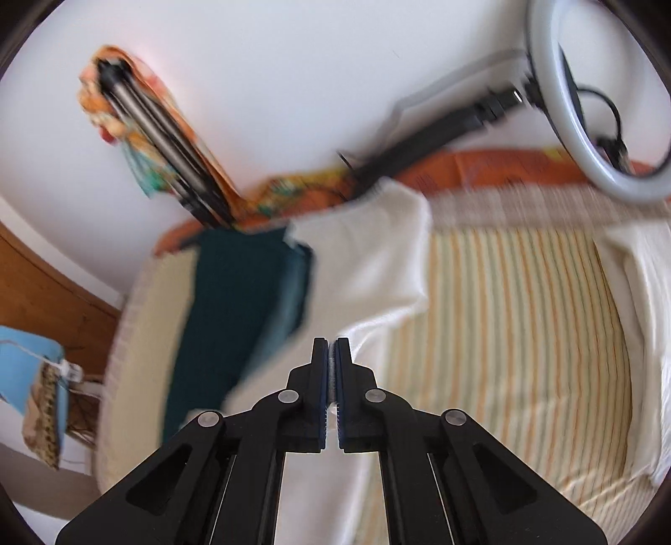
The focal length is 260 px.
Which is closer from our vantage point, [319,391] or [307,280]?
[319,391]

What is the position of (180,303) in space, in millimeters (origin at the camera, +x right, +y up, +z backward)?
(-207, -34, -295)

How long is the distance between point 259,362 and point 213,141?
273mm

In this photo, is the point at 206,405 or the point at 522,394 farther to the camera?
the point at 206,405

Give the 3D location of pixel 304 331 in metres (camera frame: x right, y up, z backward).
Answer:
(-0.025, -0.042, -0.198)

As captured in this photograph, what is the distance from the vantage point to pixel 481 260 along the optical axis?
16.5 cm

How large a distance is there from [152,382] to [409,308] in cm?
32.5

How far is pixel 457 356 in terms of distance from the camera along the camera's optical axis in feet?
0.474

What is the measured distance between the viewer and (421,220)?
0.196 meters

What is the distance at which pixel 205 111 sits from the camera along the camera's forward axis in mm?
230

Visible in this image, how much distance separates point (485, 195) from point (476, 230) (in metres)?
0.041

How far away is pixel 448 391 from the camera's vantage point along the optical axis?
13.6cm

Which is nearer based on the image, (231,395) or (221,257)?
(231,395)

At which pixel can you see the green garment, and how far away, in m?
[235, 302], 0.246 m

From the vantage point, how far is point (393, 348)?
166 mm

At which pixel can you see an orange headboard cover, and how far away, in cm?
(503,168), 20.7 cm

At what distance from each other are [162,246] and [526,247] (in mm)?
605

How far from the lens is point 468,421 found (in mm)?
62

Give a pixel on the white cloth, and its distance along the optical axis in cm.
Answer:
[369,260], 20.0 cm

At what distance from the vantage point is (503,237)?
16.3 centimetres
